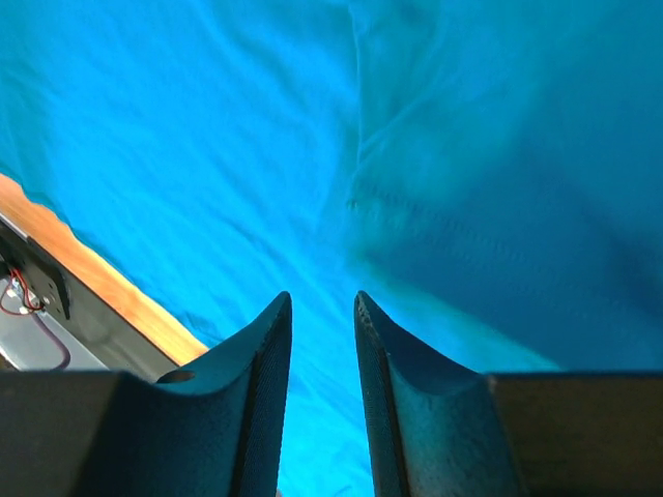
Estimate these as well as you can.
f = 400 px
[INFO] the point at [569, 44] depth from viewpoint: 3in.
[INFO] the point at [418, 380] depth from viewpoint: 3in.
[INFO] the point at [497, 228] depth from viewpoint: 5in.
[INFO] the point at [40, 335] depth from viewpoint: 17in.
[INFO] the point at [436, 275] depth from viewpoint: 6in.
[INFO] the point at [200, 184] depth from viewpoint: 7in.
